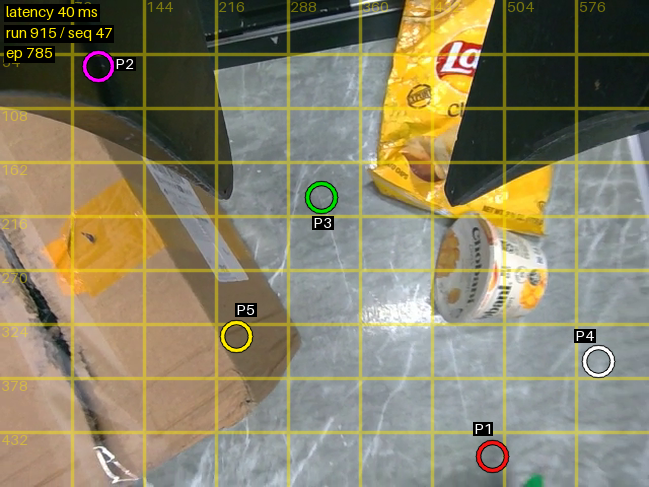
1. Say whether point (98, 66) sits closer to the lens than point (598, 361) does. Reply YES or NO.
YES
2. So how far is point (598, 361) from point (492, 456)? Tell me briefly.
They're about 129 millimeters apart.
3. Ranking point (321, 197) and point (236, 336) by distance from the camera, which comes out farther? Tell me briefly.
That's point (321, 197).
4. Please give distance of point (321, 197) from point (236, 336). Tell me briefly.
~197 millimeters
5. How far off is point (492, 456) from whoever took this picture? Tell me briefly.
It's 357 millimeters away.
